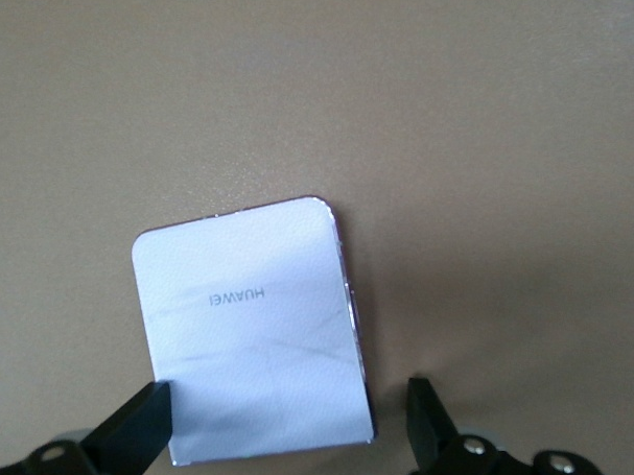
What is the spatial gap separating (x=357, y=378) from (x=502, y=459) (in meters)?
0.049

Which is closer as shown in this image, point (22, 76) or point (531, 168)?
point (531, 168)

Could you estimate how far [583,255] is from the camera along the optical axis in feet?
0.469

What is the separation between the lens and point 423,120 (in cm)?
15.0

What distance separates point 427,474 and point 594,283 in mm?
98

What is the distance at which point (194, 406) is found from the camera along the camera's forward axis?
143 mm

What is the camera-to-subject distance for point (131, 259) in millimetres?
161

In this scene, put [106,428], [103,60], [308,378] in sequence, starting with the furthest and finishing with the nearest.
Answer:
1. [103,60]
2. [308,378]
3. [106,428]

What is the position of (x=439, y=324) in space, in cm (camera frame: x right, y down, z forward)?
(4.5, 3.2, 14.8)

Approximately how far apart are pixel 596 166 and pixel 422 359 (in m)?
0.094

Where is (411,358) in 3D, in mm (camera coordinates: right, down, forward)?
(35, 45, 149)

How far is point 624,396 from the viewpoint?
5.51 inches

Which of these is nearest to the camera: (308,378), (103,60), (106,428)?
(106,428)

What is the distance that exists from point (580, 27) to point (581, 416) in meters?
0.140

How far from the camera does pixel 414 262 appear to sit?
0.150 m

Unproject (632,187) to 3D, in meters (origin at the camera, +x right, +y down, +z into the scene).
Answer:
(0.112, -0.018, 0.141)

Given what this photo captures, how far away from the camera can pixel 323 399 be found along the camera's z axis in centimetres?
13.8

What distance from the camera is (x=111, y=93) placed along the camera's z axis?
0.538ft

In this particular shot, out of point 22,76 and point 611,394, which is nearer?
point 611,394

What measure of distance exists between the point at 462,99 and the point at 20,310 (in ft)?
0.640

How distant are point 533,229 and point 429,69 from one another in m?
0.070

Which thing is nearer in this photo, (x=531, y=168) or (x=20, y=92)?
(x=531, y=168)

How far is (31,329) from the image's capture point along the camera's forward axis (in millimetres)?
165
